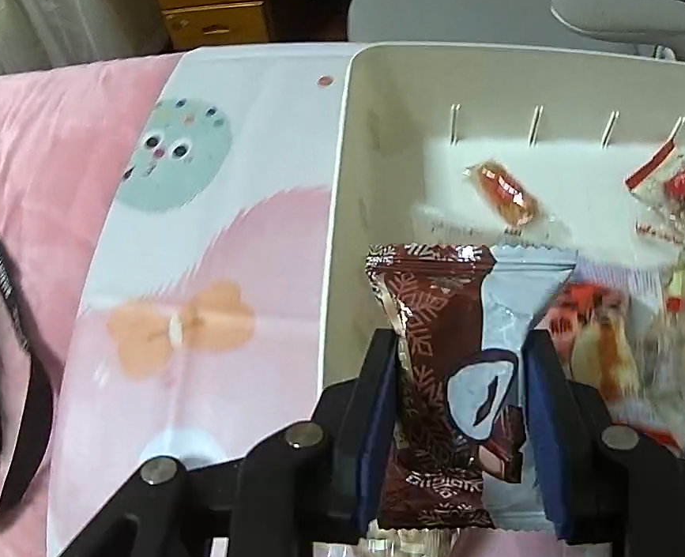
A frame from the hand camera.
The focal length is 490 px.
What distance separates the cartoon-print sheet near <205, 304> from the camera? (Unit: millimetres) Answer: 320 mm
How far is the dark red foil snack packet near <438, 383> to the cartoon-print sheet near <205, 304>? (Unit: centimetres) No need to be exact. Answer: 24 cm
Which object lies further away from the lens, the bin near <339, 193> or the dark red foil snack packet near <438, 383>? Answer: The bin
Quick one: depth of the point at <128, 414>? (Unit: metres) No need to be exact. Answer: 0.29 m
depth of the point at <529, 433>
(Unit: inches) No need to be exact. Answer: 4 in
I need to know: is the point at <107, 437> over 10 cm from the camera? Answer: Yes
